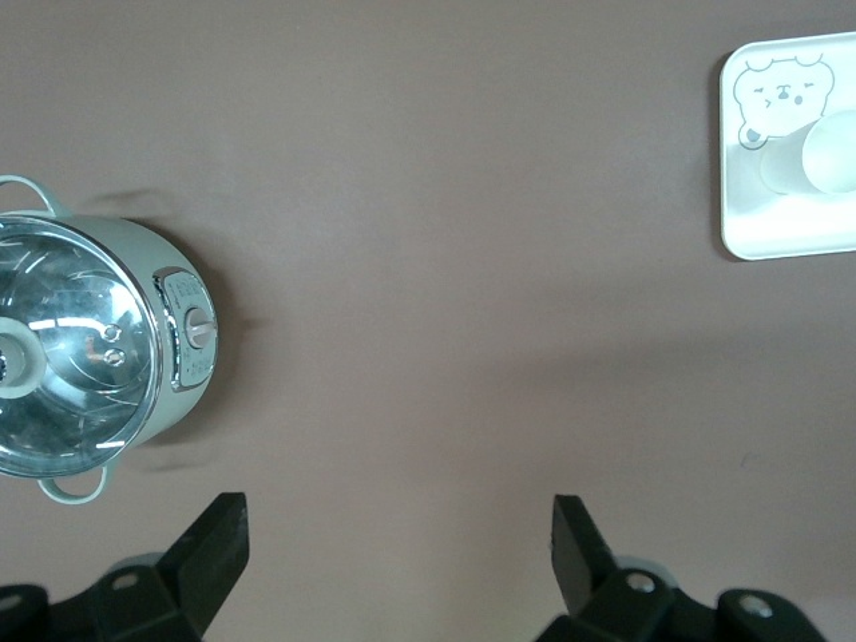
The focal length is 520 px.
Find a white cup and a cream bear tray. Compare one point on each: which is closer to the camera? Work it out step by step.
White cup: at (812, 161), depth ≈ 47.3 cm
Cream bear tray: at (780, 86), depth ≈ 53.9 cm
Comparison: 47.3 < 53.9
Closer to the camera: white cup
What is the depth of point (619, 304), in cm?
57.8
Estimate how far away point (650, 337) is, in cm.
58.3
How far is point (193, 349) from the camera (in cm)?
50.2
